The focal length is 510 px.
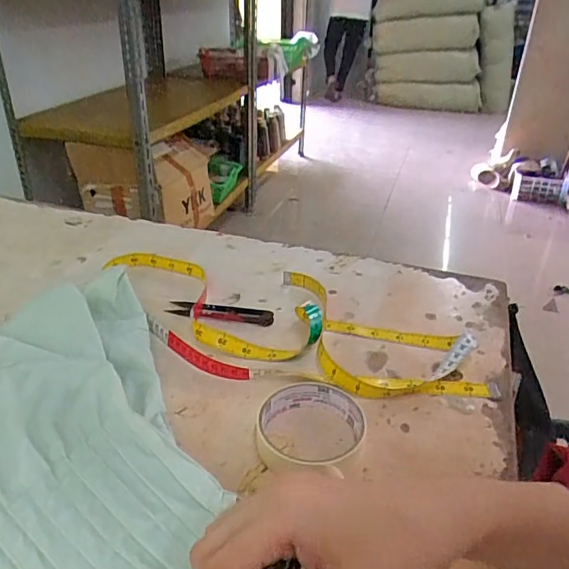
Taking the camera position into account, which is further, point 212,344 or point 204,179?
point 204,179

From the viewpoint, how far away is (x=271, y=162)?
9.419ft

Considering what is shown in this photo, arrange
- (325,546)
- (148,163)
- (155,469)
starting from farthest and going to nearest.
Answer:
(148,163)
(155,469)
(325,546)

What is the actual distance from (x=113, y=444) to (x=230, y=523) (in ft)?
0.543

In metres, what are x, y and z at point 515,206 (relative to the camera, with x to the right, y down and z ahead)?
(1.170, -0.396, 2.600)

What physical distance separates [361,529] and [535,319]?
193.1 centimetres

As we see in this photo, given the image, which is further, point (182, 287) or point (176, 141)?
point (176, 141)

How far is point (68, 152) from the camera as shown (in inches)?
64.41

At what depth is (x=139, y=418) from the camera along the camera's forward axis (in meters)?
0.386

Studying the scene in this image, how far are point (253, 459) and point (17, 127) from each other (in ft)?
5.236

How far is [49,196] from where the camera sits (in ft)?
6.090

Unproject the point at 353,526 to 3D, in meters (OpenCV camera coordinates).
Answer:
(0.029, 0.101, 0.215)

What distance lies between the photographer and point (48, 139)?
1616 mm

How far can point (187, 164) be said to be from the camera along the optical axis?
189.0 cm

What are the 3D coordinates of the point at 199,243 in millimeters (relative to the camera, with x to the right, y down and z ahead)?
(-115, -56, 692)

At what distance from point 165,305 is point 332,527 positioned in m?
0.392

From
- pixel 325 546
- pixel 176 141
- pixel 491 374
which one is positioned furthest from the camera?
pixel 176 141

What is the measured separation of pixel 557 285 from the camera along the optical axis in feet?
6.715

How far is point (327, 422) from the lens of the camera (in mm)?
431

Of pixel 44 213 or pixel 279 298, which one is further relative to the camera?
pixel 44 213

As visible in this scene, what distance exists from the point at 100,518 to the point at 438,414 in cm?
27.5

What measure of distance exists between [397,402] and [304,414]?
82 mm

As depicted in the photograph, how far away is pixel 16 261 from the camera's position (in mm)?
650
